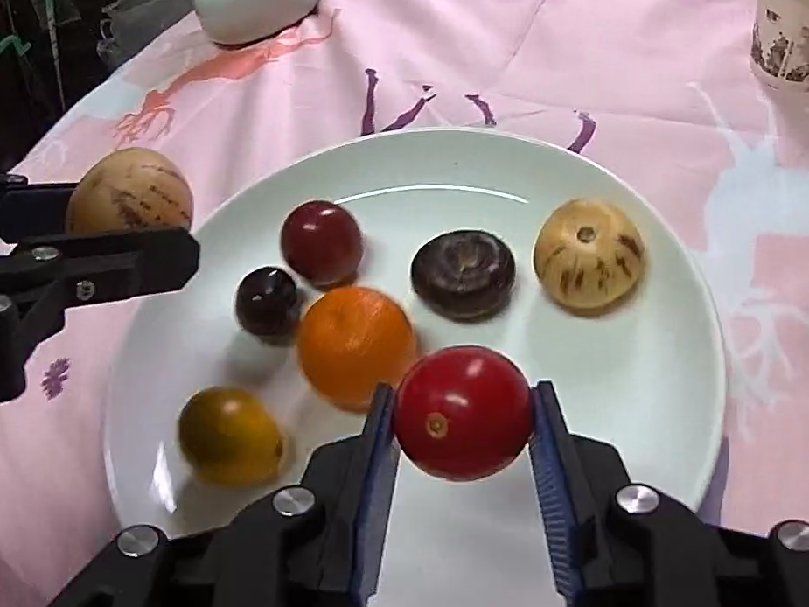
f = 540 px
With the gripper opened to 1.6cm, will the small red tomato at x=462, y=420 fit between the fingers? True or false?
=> false
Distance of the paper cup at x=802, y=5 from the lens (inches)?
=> about 10.5in
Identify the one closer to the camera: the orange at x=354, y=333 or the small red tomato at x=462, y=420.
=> the small red tomato
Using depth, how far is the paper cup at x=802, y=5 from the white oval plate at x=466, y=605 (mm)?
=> about 371mm
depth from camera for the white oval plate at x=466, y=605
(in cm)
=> about 15.3cm
